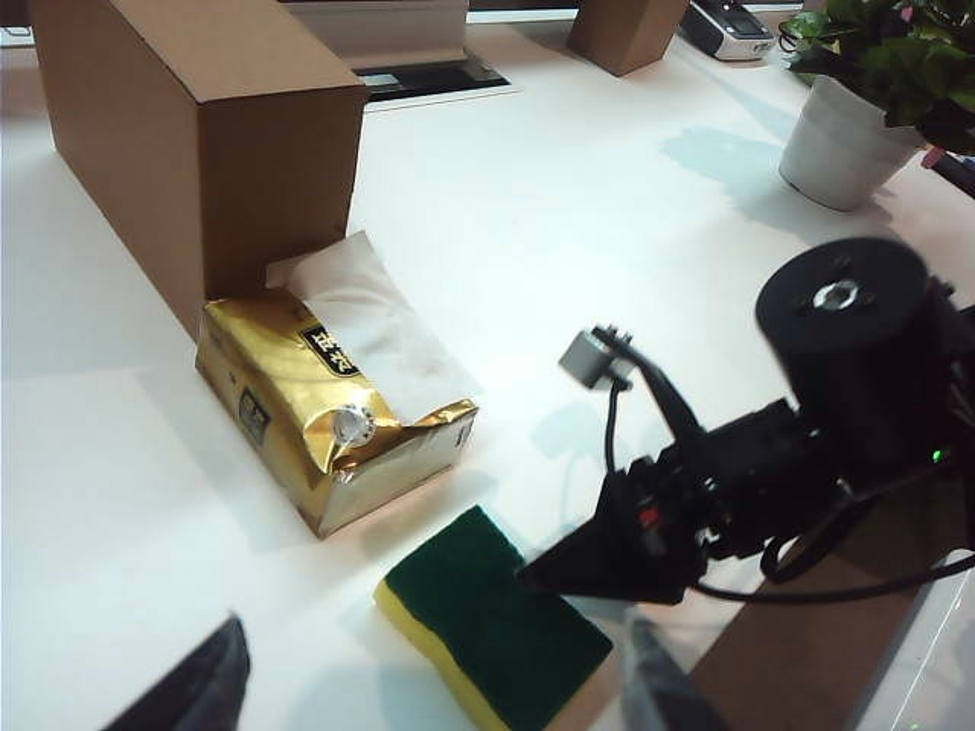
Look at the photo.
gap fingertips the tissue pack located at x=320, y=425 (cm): 26.8
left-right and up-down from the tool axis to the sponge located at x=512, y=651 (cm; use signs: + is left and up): [-1.3, -20.0]
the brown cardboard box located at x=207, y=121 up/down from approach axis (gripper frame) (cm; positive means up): 2.4
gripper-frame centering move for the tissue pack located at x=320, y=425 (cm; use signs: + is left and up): [8.4, -11.6]
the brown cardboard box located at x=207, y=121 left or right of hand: left
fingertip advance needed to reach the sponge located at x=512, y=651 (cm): 15.9
